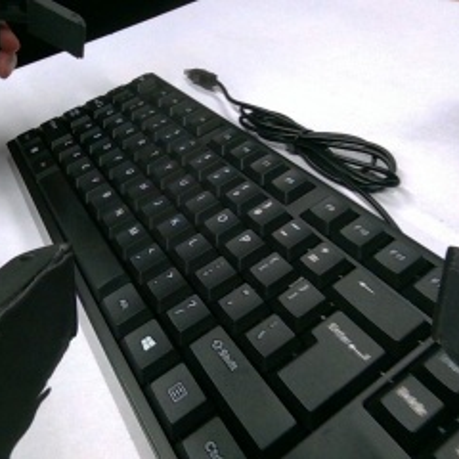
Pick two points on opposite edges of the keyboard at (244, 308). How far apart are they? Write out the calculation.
True span ~ 13.0 cm
Edge pixels: (115, 370), (403, 233)
Span in pixels = sqrt((403 - 115)**2 + (370 - 233)**2) = 319 px
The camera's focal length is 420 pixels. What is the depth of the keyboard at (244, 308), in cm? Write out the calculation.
Distance from the camera = focal length * true span / span in pixels = 420 * 13.0 / 319 = 17.1 cm
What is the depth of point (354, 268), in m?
0.168
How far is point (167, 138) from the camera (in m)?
0.262
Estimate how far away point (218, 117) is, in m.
0.269
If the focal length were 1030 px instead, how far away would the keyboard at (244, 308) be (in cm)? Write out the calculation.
Distance from the camera = focal length * true span / span in pixels = 1030 * 13.0 / 319 = 42.0 cm
